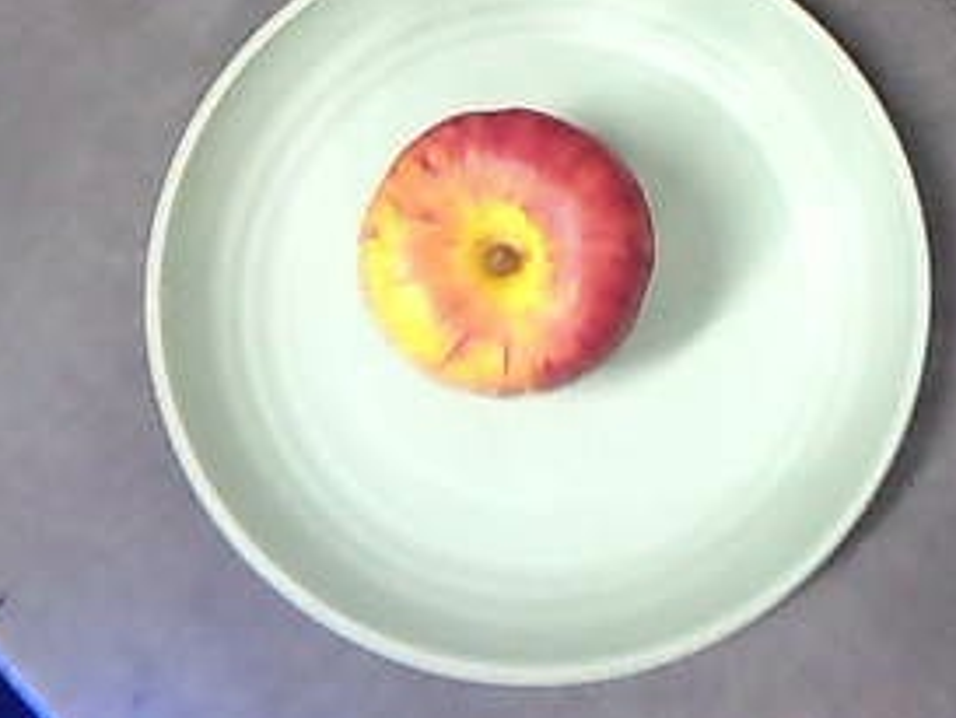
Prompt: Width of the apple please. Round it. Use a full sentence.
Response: A grasp on the apple requires a jaw opening of about 7 cm.

